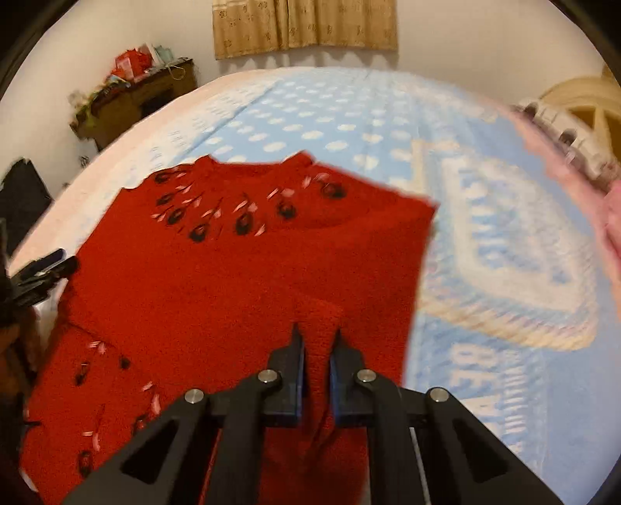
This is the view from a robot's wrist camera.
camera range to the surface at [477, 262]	7.0 inches
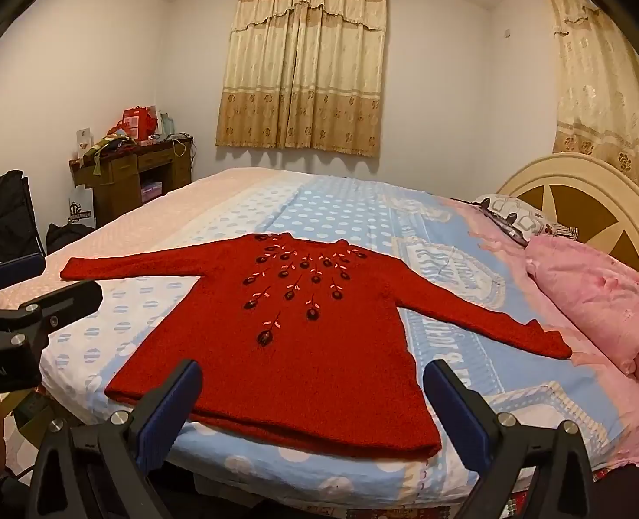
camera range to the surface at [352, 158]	88.5 inches
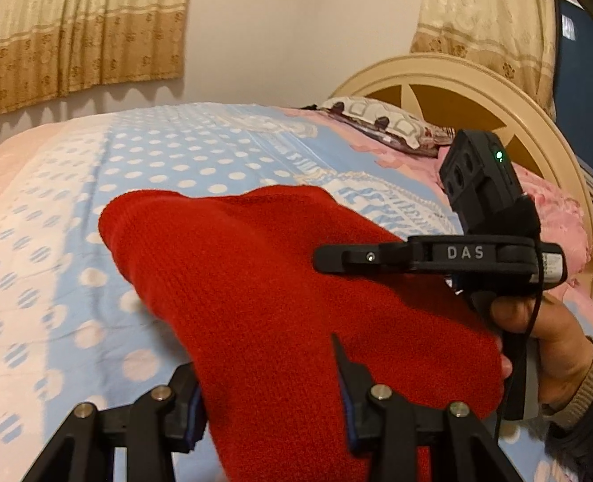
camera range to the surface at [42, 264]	8.3 inches
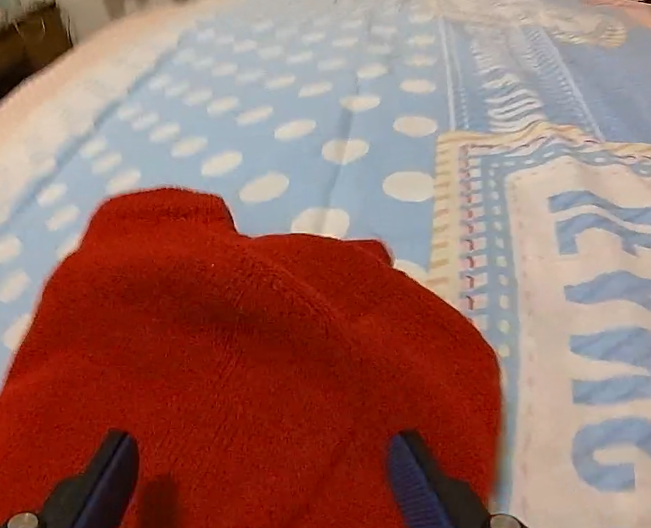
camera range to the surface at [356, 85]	13.8 inches
